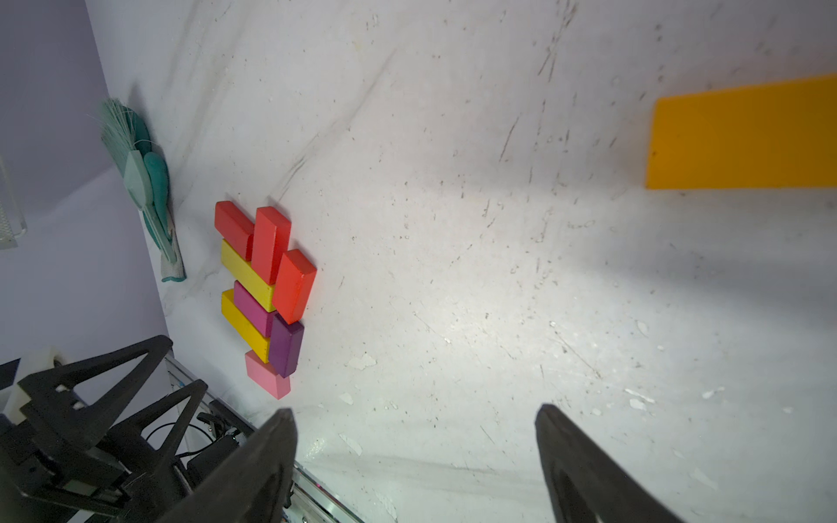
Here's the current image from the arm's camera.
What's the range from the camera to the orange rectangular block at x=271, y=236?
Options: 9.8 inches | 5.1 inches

9.8 inches

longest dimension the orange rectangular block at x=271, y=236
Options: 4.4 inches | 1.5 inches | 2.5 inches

2.5 inches

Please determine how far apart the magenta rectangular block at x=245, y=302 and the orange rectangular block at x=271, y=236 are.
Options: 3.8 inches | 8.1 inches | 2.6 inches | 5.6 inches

3.8 inches

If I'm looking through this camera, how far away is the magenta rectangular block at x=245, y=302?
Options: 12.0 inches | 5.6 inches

12.0 inches

